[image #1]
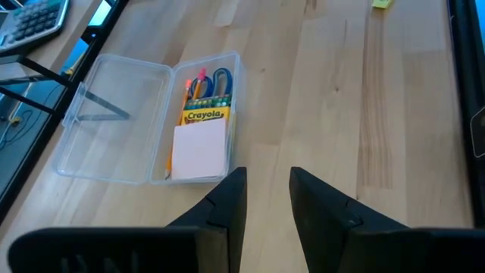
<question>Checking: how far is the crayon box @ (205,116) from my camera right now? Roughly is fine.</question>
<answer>345 mm</answer>
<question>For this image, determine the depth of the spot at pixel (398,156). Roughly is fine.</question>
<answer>271 mm</answer>
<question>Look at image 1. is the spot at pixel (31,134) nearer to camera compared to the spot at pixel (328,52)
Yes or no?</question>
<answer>no</answer>
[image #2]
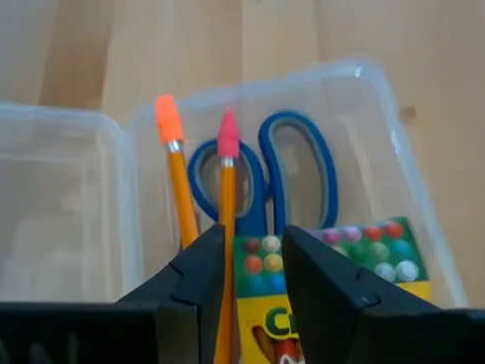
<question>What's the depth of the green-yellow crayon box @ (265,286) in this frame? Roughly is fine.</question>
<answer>128 mm</answer>
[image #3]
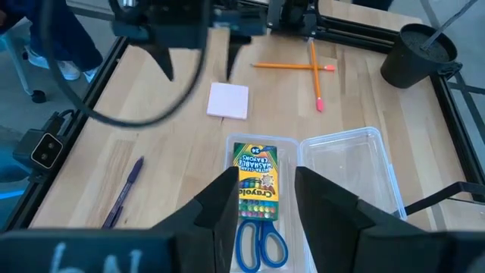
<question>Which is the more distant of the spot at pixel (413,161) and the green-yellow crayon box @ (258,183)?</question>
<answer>the spot at pixel (413,161)</answer>
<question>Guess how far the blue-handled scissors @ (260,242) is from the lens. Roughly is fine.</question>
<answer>366 mm</answer>
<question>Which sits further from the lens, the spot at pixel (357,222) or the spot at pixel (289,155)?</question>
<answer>the spot at pixel (289,155)</answer>
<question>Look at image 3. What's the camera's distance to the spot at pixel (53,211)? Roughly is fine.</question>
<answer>351 mm</answer>
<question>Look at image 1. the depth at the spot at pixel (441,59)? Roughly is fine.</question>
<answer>302 mm</answer>
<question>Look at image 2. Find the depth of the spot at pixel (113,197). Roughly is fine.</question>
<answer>194 mm</answer>
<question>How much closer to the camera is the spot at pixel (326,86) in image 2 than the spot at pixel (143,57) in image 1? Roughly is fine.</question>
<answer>355 mm</answer>
